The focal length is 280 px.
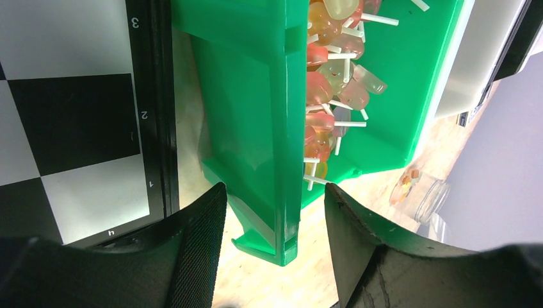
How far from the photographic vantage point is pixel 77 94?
0.096 m

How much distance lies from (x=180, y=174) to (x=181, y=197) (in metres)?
0.018

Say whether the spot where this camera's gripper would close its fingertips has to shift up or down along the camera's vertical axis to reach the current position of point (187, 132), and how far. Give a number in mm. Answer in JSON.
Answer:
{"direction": "up", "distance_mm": 31}

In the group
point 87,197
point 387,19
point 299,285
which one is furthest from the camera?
point 299,285

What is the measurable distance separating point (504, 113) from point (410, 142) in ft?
2.341

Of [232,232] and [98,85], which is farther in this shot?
[232,232]

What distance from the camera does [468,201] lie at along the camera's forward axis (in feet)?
2.513

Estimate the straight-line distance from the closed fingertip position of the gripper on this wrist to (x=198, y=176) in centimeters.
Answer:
5.6

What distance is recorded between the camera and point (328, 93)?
6.51 inches

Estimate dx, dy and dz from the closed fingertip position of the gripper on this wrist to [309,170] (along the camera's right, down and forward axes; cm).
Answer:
(2.3, -0.8, 3.8)

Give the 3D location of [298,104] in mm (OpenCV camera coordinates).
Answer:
(8, -16, 92)

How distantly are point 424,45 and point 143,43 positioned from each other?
141 millimetres

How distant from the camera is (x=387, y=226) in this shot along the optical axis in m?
0.089

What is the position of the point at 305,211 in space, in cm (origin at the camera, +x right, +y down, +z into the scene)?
(3.1, 6.1, 29.7)

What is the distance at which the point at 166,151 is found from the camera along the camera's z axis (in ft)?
0.424

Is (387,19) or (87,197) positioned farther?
(387,19)

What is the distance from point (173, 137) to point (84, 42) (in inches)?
2.01

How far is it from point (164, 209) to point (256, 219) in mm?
49

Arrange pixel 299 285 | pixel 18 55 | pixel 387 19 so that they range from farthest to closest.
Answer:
pixel 299 285 > pixel 387 19 > pixel 18 55

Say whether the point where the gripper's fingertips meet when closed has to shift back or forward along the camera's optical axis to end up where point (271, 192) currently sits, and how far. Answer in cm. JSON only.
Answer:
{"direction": "back", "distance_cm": 2.8}

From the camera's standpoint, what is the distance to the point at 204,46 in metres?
0.126

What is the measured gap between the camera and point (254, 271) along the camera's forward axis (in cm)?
28.2

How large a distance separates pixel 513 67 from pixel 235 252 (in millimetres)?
366

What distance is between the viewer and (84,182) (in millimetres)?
111

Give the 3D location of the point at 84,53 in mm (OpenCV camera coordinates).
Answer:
(-64, -34, 92)

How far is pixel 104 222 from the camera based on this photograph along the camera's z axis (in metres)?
0.125

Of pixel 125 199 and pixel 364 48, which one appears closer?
pixel 125 199
